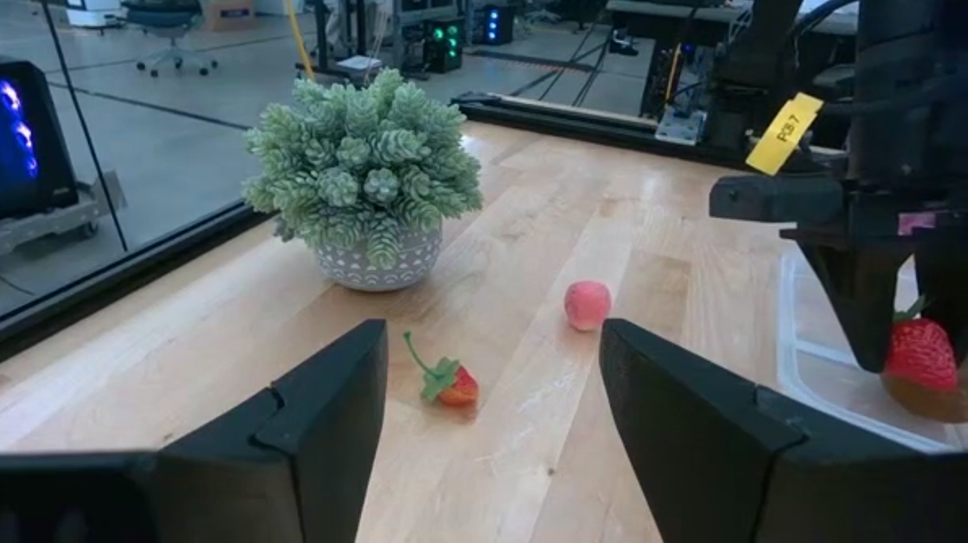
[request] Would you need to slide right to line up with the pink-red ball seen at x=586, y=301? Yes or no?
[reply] Yes.
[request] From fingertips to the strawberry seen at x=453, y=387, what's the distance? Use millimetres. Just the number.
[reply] 175
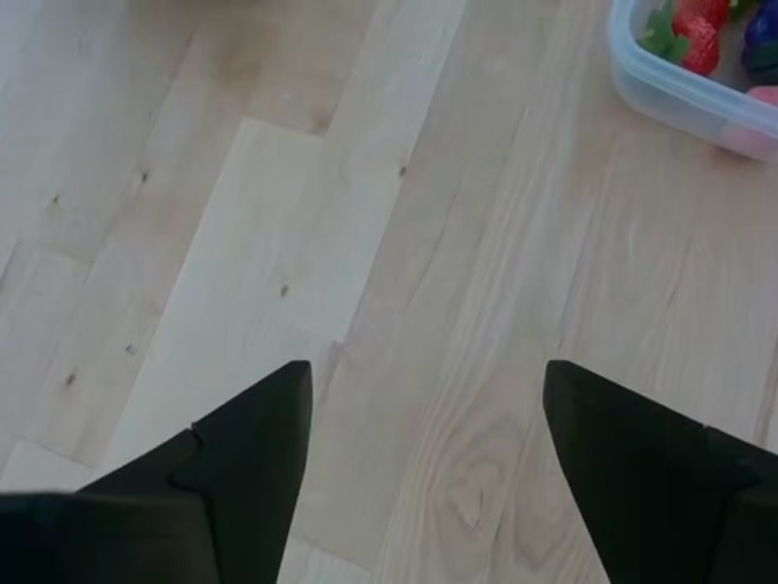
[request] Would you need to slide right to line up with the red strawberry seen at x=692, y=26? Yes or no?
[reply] Yes.
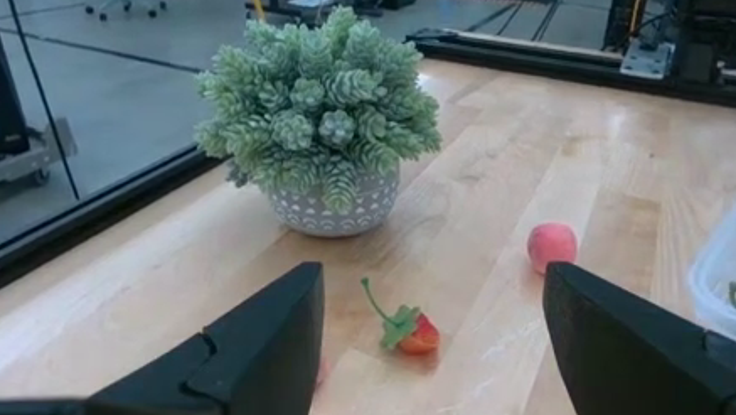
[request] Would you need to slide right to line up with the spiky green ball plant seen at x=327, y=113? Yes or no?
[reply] No.
